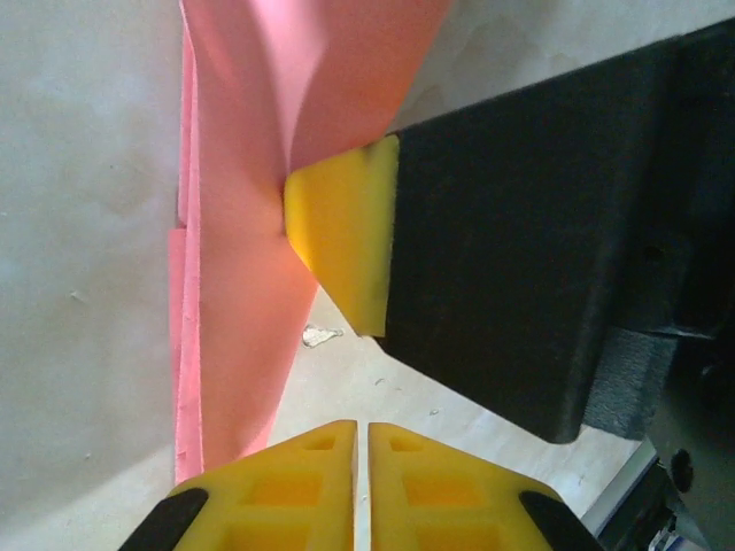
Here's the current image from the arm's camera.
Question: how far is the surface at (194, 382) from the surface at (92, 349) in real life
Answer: 2.2 cm

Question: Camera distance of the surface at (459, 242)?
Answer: Roughly 6.3 cm from the viewpoint.

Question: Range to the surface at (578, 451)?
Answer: It's 23.2 cm away.

